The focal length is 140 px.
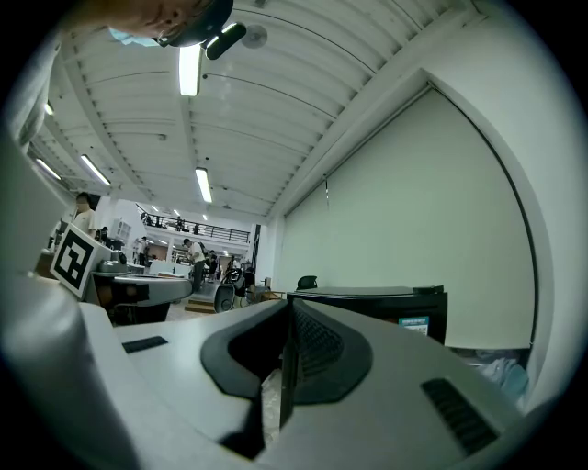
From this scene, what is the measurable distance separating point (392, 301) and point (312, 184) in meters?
2.30

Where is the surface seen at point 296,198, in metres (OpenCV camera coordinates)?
(0.048, -0.677, 2.773)

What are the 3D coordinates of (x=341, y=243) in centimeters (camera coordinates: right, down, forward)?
(54.9, 13.7, 155.7)

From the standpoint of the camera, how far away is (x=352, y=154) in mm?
1564

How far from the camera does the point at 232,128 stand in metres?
1.63

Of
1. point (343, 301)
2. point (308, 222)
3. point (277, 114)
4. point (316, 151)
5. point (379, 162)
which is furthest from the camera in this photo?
point (308, 222)

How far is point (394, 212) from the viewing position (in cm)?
99.9

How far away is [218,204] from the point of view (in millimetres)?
3784

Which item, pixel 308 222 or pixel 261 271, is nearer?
pixel 308 222

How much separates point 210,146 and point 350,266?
270.3 cm

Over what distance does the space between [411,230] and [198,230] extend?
6.07 meters

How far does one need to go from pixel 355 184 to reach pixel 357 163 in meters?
0.26

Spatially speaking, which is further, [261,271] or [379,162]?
[261,271]

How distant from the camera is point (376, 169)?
1.22 meters

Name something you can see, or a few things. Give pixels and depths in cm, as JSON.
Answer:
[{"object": "fridge", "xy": [394, 307], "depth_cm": 23.9}]

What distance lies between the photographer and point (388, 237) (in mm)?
1029

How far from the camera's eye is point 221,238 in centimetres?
503.6

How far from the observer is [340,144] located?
1504mm
